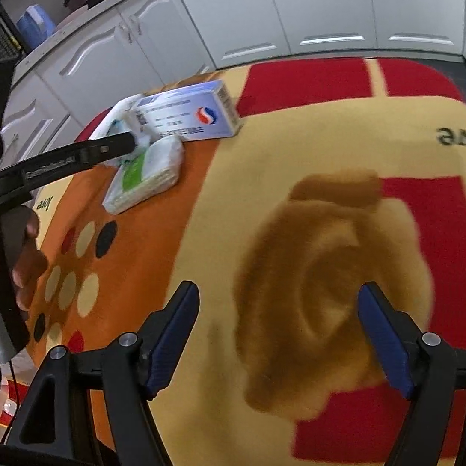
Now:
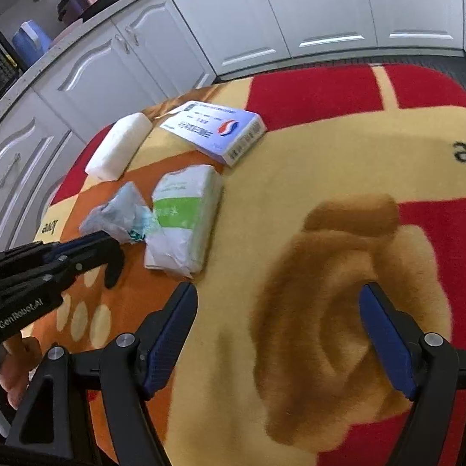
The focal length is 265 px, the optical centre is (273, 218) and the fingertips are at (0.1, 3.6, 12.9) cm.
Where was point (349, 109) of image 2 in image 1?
[340, 95]
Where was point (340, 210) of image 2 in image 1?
[325, 182]
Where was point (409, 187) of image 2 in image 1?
[393, 164]
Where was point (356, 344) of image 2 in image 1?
[337, 308]
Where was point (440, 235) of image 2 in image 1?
[421, 208]
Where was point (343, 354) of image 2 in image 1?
[324, 317]
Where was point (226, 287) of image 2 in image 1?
[212, 252]
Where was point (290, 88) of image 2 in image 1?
[285, 75]
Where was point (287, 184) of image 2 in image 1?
[275, 159]
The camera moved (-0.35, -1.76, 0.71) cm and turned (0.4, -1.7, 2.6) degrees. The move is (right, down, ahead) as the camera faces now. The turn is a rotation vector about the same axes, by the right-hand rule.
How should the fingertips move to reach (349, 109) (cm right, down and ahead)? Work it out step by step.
In image 1: (340, 95)
Lens distortion: too large to triangulate
Estimated depth: about 19.2 cm
Right of the camera: about 6.0 cm
Down from the camera: about -8.7 cm
Offset = (right, down, depth) - fingertips = (6.0, -8.7, 19.2) - (0.1, 3.6, 12.9) = (5.9, -12.3, 6.3) cm
Is that point where the fingertips would close? no
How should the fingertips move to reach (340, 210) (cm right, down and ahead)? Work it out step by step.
In image 1: (325, 182)
Lens distortion: small
With the camera's turn undone = (325, 182) rotated by (-0.4, 1.7, -2.6) degrees = (332, 181)
Shift in y = 181 - 210 = -29 px
Pixels from centre = 181 - 218 = -37 px
Depth = (focal length * move down - pixels from centre * move ahead) / shift = (265 * (-1.76) - (-37) * 0.71) / (-29) = (-466.4 - (-26.27)) / (-29) = -440.13 / (-29) = 15.2 cm
Right of the camera = (x - centre x) * depth / focal length = (340 - 273) * 15.2 / 265 = 3.8 cm
Down from the camera = (y - centre y) * depth / focal length = (210 - 218) * 15.2 / 265 = -0.5 cm
Offset = (right, down, depth) - fingertips = (3.8, -0.5, 15.2) - (0.1, 3.6, 12.9) = (3.7, -4.1, 2.3) cm
Is that point where the fingertips would close? no
